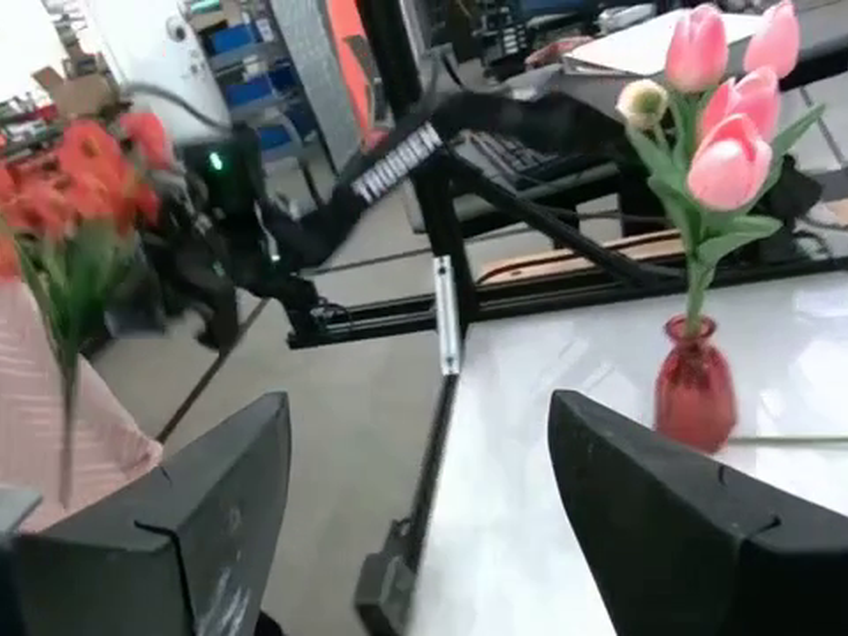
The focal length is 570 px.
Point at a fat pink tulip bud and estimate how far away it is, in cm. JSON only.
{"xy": [732, 161], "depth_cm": 28.7}
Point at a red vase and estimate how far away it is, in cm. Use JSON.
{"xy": [696, 403], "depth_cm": 44.7}
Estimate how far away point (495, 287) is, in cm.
81.5
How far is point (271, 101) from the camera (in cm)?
524.8
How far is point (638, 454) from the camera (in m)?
0.078
